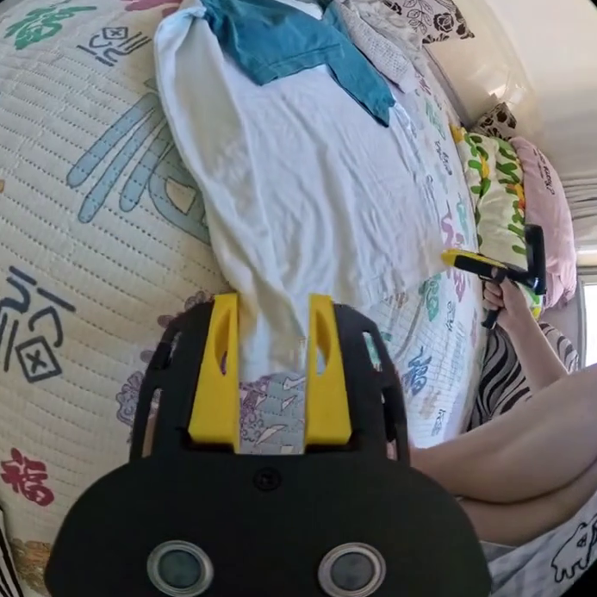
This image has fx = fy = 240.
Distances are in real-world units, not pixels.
line length pixel (301, 406) to pixel (279, 387): 33 millimetres
measured distance pixel (126, 281) to pixel (419, 228): 387 millimetres
viewer distance to pixel (419, 228): 349 millimetres
pixel (126, 281)-to-pixel (279, 387) depth gap: 71 millimetres
